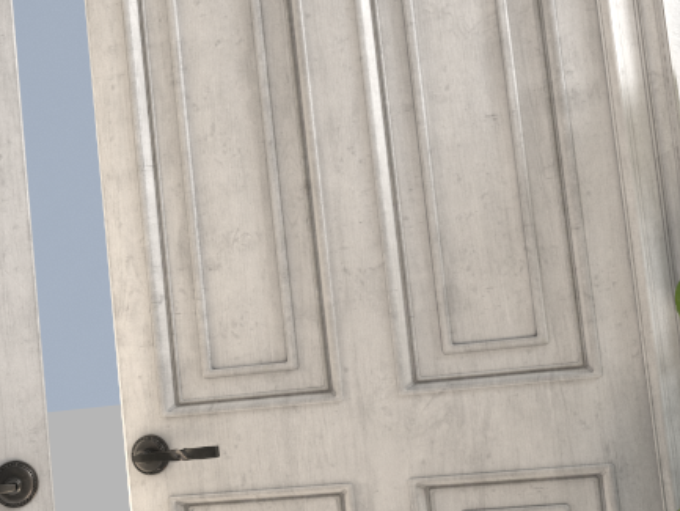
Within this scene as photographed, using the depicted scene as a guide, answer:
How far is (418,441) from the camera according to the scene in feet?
8.73

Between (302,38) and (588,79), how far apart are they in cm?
56

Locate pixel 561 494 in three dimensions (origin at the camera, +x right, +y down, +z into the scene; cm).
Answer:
(41, 44, 261)

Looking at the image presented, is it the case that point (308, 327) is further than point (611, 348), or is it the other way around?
point (308, 327)

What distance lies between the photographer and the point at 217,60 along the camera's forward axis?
111 inches

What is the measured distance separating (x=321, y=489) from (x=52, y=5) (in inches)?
1597

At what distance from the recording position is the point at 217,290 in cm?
280

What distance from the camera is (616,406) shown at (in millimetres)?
2568

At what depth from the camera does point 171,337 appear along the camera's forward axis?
2821 millimetres

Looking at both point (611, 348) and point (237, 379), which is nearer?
point (611, 348)

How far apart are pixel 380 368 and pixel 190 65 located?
73 cm

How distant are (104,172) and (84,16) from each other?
4015 cm

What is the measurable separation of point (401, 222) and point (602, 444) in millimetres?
556

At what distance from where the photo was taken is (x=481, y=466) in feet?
8.62

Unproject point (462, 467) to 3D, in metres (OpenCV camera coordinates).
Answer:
(0.23, 0.40, 2.64)

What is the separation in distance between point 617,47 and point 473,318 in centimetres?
57

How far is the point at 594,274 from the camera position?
8.48ft

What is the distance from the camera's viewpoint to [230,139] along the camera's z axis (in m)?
2.80

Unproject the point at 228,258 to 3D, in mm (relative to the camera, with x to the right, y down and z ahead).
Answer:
(-224, 6, 2796)

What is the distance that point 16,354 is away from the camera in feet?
7.92

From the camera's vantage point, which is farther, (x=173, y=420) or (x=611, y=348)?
(x=173, y=420)
